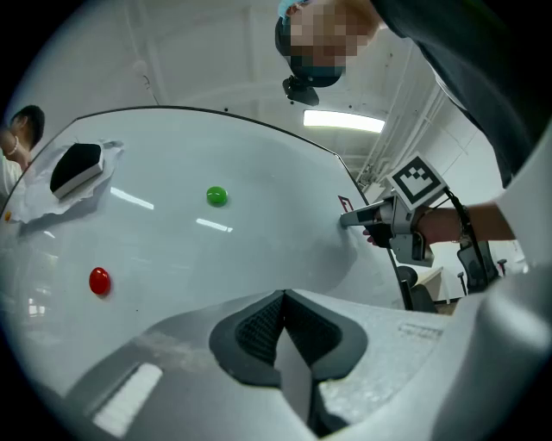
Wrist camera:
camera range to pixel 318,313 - 6.6 centimeters.
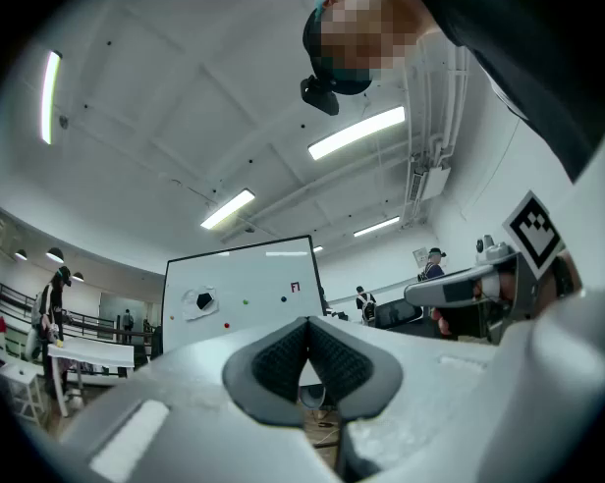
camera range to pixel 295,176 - 285.0 centimeters.
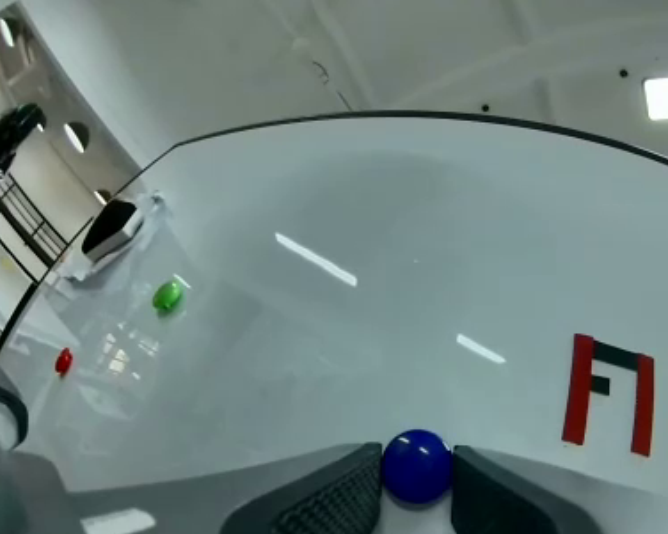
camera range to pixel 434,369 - 11.6 centimeters.
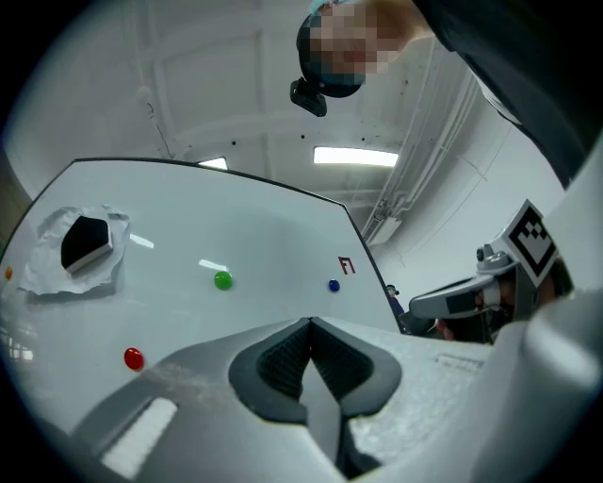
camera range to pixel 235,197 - 35.6 centimeters.
